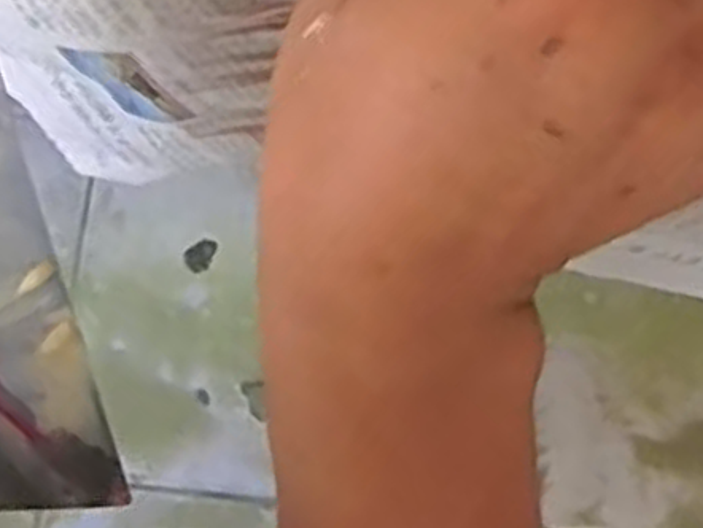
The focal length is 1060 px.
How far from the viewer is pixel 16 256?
25.3 centimetres

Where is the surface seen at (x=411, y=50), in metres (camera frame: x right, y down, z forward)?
(0.010, -0.035, 0.172)

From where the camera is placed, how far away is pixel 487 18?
0.164 m

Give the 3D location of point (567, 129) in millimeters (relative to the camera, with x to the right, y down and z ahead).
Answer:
(34, -22, 175)

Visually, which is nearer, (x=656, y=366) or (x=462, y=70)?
(x=462, y=70)

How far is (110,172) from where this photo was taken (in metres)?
0.493

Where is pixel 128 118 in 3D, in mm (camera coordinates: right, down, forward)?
(-93, -61, 432)

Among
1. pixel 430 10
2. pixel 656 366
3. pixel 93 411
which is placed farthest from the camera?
pixel 656 366

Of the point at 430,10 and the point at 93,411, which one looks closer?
the point at 430,10

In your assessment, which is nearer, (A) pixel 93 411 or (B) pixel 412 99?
(B) pixel 412 99

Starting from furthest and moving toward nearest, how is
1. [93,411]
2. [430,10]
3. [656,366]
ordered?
[656,366] → [93,411] → [430,10]

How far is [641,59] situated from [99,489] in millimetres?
199

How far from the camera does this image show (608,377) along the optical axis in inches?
36.22

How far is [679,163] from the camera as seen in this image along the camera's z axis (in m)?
0.192

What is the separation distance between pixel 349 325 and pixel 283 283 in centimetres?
1.5

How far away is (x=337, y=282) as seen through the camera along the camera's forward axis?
20.0 cm

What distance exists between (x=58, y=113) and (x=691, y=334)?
664mm

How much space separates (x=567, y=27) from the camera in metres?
0.162

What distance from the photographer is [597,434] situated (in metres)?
0.905

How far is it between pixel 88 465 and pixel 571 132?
0.178 metres

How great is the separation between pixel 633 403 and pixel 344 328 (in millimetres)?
755

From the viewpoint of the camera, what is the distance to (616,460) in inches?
35.56

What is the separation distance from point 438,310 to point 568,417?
0.732 meters
